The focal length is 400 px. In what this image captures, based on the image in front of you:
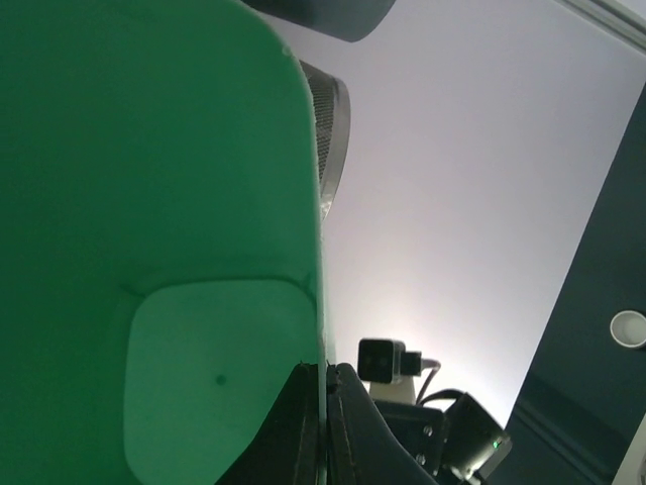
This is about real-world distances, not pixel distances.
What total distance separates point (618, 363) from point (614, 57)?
179.0 cm

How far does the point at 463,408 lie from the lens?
39.3cm

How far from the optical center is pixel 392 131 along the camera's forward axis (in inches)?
24.98

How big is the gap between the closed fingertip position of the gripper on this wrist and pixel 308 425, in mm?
30

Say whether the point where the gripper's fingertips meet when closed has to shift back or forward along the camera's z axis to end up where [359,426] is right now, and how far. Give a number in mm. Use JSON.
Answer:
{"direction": "back", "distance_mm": 32}

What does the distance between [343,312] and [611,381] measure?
2.06 m

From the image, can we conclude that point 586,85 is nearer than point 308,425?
No

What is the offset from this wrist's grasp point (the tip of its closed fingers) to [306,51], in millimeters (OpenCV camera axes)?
(-22, -311, 462)

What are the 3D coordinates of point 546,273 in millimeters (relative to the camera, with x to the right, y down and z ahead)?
(482, 57, 841)

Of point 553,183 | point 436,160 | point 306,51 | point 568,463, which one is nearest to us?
point 306,51

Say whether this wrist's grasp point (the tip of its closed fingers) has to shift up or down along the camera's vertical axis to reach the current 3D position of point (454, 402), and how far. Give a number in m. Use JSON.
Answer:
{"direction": "down", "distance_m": 0.126}

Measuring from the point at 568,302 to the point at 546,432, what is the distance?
0.74 metres

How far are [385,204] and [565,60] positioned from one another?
0.44 metres

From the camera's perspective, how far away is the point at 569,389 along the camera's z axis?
221.4cm

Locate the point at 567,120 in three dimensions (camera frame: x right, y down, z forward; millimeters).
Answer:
(477, -244, 760)

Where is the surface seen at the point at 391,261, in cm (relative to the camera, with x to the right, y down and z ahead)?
(12.2, 2.5, 69.4)

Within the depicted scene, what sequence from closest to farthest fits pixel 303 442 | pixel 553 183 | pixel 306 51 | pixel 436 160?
pixel 303 442 < pixel 306 51 < pixel 436 160 < pixel 553 183

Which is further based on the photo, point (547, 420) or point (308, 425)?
point (547, 420)

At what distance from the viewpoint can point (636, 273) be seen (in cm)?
171.8

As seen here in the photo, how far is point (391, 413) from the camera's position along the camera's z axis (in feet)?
0.92

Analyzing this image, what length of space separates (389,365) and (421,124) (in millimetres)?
430

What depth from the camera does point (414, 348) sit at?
0.76 m

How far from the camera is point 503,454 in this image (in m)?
0.39

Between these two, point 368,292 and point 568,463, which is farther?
point 568,463

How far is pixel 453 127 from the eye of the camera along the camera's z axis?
2.214 ft

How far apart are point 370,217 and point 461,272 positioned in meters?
0.23

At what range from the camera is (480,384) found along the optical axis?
85.0 centimetres
